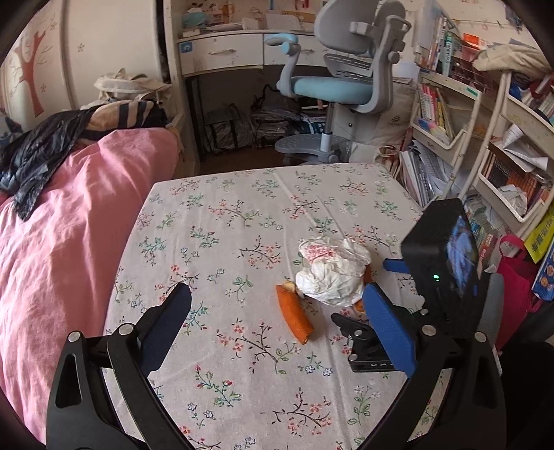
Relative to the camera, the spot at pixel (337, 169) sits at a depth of 404 millimeters.
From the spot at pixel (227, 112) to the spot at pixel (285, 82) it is 822 millimeters.
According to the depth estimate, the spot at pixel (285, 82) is 638 millimeters from the camera.
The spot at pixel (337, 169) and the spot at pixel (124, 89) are 879 millimeters apart.
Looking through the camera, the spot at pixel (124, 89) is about 572 millimeters away.
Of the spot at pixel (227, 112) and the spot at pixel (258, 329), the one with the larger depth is the spot at pixel (227, 112).
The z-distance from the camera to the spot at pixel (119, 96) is 600 millimeters.
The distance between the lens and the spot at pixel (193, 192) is 355 millimeters.
